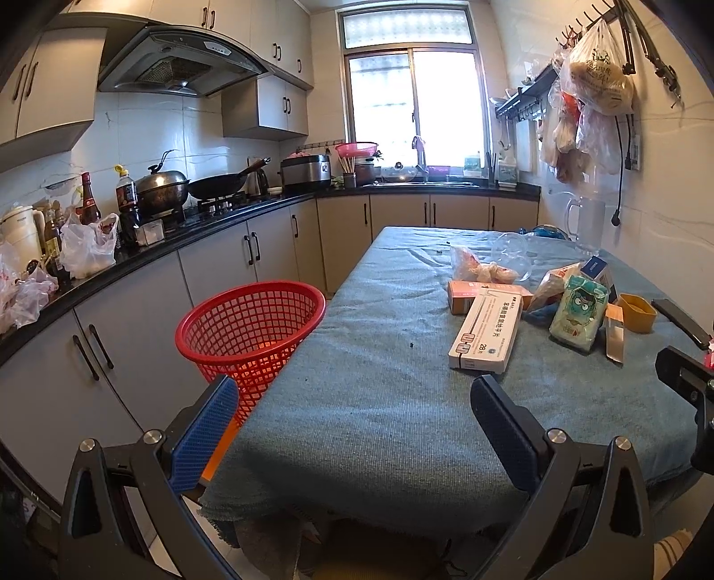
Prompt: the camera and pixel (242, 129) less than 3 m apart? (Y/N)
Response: Y

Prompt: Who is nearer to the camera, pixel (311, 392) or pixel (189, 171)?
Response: pixel (311, 392)

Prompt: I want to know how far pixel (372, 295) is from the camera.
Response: 0.37 m

